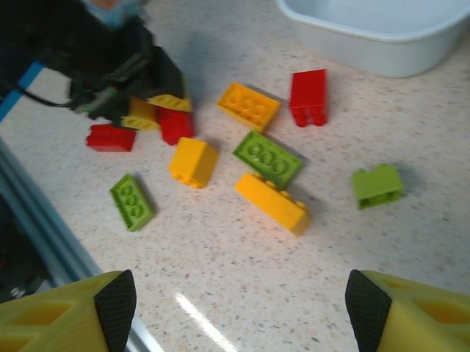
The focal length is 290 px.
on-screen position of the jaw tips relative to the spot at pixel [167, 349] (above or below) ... above
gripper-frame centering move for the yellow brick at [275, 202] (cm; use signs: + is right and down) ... [3, 5]
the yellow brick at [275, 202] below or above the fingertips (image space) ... above
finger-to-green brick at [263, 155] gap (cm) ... 19
